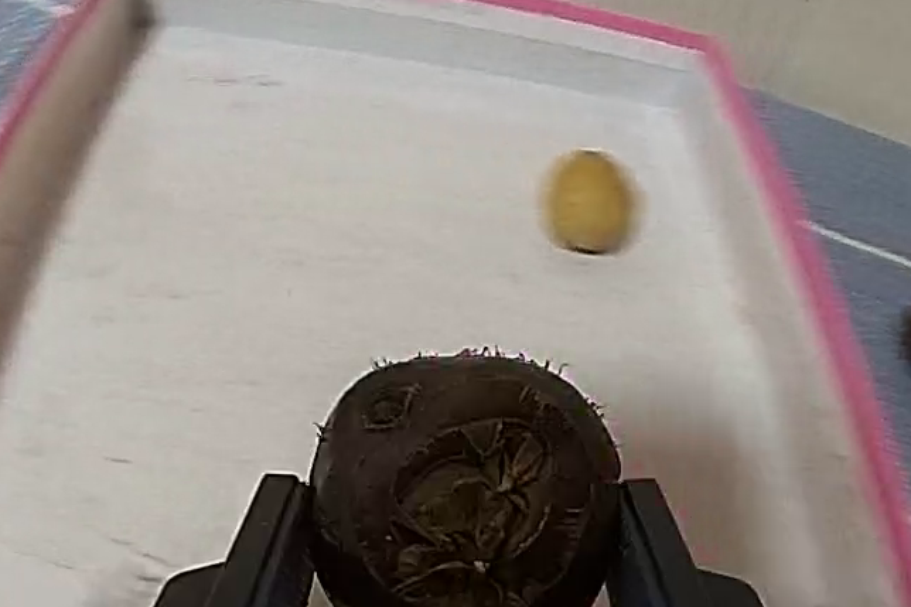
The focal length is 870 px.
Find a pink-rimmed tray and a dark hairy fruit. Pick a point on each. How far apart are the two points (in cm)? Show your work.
Pink-rimmed tray: at (804, 276), depth ~ 19.6 cm
Dark hairy fruit: at (467, 512), depth ~ 10.2 cm
Difference in the image plane ~ 8.6 cm
Depth difference = 19.6 - 10.2 = 9.4 cm
Distance = sqrt(difference in the image plane**2 + depth difference**2) = sqrt(8.6**2 + 9.4**2) = 12.7 cm
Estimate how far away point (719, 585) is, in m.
0.089
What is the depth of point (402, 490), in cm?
10.4
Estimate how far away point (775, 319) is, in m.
0.203
